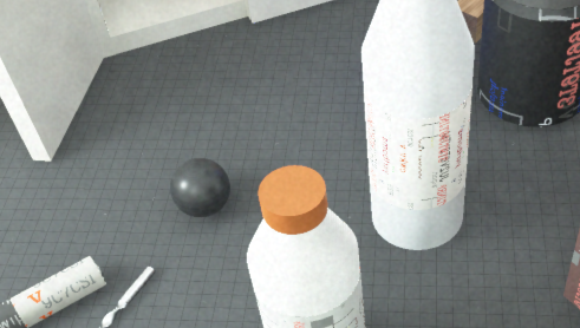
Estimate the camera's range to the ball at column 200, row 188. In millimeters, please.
I'd say 531 millimetres.
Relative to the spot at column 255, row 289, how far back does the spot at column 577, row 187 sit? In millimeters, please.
Estimated 141 millimetres.
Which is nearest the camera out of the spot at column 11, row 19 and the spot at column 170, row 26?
The spot at column 11, row 19 is in front.
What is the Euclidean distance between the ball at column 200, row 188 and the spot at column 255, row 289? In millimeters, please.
Estimated: 146 millimetres.
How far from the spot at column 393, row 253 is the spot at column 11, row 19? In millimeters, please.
Around 292 millimetres, point to point.
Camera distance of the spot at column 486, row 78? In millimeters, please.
Its depth is about 576 millimetres.
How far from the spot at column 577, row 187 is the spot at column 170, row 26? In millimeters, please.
The distance is about 352 millimetres.
